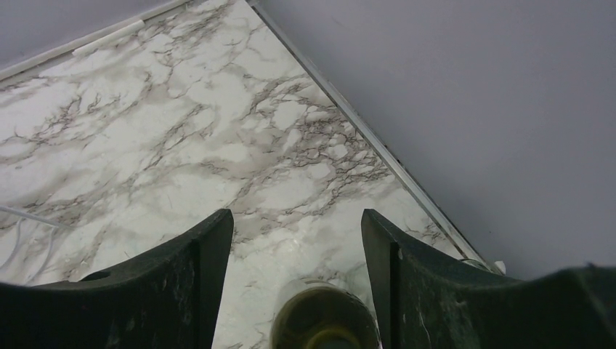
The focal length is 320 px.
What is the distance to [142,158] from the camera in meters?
0.439

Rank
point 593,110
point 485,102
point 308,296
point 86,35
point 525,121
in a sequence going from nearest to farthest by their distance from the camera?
point 308,296
point 593,110
point 525,121
point 485,102
point 86,35

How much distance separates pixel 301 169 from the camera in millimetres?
452

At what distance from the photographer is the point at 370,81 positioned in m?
0.470

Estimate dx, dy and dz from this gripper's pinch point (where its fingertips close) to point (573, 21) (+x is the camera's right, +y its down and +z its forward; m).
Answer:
(0.203, -0.135, 0.084)

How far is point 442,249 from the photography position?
426 mm

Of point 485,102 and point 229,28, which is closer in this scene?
point 485,102

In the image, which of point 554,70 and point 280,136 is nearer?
point 554,70

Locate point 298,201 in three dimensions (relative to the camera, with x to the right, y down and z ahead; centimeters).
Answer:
(-1.5, 3.4, 43.5)

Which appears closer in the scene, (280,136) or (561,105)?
(561,105)

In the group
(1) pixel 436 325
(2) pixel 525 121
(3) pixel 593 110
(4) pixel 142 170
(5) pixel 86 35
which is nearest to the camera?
(1) pixel 436 325

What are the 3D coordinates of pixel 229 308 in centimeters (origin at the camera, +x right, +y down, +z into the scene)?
(-9.7, 16.0, 38.0)

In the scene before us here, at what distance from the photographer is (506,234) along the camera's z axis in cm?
41.1

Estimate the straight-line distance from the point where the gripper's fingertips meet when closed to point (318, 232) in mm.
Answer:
278

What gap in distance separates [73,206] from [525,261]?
59.7 centimetres

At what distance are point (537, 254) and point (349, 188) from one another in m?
0.247

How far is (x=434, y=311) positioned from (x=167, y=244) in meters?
0.081

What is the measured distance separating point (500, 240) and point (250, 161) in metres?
0.361

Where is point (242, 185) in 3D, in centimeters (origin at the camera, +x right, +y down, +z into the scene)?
(-9.2, 1.3, 43.6)

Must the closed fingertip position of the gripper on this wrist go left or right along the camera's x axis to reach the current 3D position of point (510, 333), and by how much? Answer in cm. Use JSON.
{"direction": "right", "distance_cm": 3.5}

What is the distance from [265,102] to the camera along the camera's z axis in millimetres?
487

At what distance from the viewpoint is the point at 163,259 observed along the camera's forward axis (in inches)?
3.44

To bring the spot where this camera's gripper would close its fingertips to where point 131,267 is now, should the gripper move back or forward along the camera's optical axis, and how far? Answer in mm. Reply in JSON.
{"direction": "back", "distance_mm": 66}

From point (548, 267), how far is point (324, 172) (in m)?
0.305

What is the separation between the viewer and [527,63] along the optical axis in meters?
0.275

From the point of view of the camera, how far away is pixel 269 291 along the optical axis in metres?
0.390

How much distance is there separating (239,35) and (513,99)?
423 millimetres
